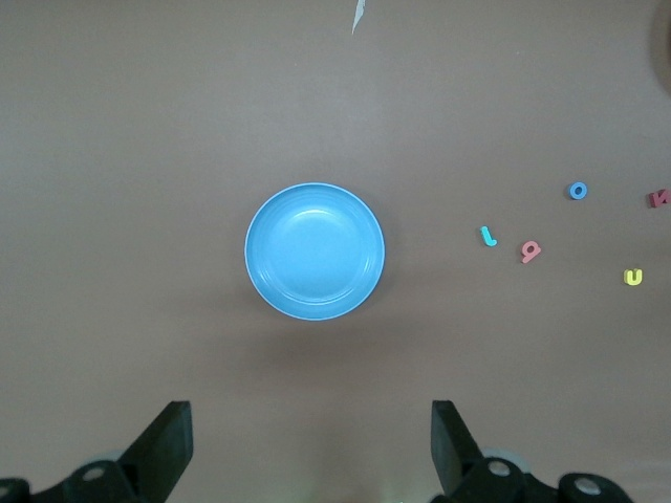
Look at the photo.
For this image, determine the depth of the spot at (188, 277). (Unit: cm) Answer in a sentence.
The depth is 59.8 cm.
At what distance from the camera does the spot at (177, 343) appear? (Unit: cm) Tell me briefly.
Maybe 61.4 cm.
Camera distance of the blue plate? (Unit: cm) Tell me briefly. If something is missing from the image, reply "not visible".
Maybe 59.2 cm.
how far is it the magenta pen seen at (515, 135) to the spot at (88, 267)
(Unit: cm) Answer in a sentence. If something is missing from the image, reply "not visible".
not visible
